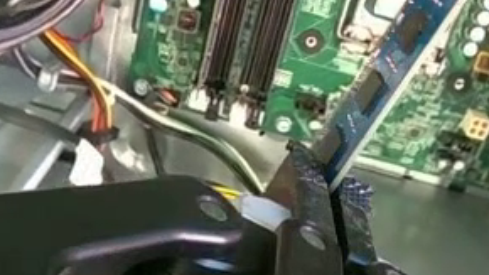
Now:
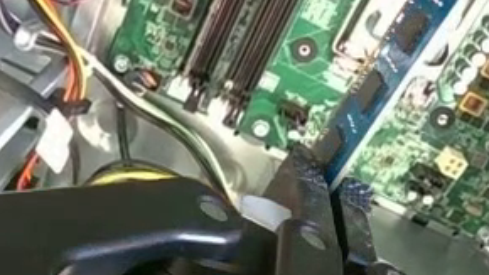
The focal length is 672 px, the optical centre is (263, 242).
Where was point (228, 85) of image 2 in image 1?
[244, 88]
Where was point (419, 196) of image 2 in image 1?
[449, 163]
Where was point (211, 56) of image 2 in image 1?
[223, 64]
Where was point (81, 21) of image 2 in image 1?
[97, 54]
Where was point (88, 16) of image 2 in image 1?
[103, 48]
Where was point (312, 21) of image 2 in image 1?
[313, 12]
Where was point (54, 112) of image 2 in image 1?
[83, 142]
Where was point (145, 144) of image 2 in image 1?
[177, 158]
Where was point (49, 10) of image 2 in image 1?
[66, 50]
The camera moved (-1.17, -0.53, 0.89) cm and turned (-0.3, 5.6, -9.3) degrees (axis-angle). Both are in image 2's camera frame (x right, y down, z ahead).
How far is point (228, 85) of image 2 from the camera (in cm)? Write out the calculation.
Same point in image 1: (244, 88)
Lens distortion: small
Without the rotation = (244, 88) rotated by (0.3, -5.6, 9.3) degrees = (204, 77)
Parallax in x = 204 - 228 = -24 px
Pixels from centre = 204 - 263 = -59 px
Depth = (focal length × move right - pixels from centre × move ahead) / parallax = (672 × (-1.17) - (-59) × 0.89) / (-24) = (-786.24 - (-52.51)) / (-24) = -733.73 / (-24) = 30.6 cm
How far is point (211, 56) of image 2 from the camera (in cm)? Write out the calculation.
Same point in image 1: (223, 64)
Lens distortion: small
Without the rotation = (223, 64) rotated by (0.3, -5.6, 9.3) degrees = (187, 49)
Parallax in x = 187 - 211 = -24 px
Pixels from centre = 187 - 263 = -76 px
Depth = (focal length × move right - pixels from centre × move ahead) / parallax = (672 × (-1.17) - (-76) × 0.89) / (-24) = (-786.24 - (-67.64)) / (-24) = -718.6 / (-24) = 29.9 cm
